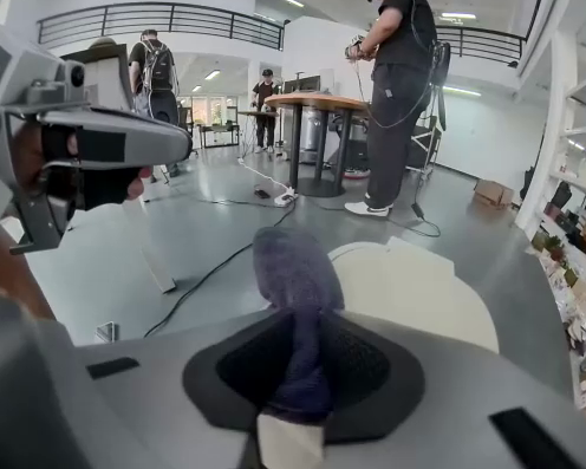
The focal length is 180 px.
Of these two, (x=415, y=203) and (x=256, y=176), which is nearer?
(x=415, y=203)

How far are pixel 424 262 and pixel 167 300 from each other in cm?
76.1

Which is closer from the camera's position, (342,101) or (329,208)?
(342,101)

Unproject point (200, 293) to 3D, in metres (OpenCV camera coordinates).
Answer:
(-0.344, 0.222, 0.616)

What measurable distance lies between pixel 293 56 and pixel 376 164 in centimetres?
482.8

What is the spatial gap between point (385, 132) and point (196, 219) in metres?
1.266

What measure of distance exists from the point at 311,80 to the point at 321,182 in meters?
3.005

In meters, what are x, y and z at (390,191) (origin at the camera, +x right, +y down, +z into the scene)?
(0.634, -0.272, 1.042)

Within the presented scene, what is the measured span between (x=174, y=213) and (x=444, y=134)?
19.373ft

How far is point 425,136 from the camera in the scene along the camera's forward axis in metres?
1.707

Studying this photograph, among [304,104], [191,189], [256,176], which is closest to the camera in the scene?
[304,104]

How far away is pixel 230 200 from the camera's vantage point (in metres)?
1.331

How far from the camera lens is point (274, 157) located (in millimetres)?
2911

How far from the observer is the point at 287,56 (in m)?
3.468

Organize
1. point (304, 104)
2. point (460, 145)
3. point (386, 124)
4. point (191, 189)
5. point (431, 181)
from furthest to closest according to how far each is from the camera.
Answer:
1. point (460, 145)
2. point (431, 181)
3. point (191, 189)
4. point (304, 104)
5. point (386, 124)

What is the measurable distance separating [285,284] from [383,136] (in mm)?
1094

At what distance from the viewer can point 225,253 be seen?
816 millimetres

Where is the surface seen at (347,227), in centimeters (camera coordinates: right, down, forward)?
(34.0, -4.2, 107.1)

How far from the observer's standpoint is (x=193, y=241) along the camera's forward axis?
2.868ft

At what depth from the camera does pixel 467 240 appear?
38.14 inches

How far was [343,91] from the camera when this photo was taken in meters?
2.982

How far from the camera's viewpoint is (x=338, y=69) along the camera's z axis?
9.159ft

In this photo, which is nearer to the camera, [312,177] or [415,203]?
[415,203]
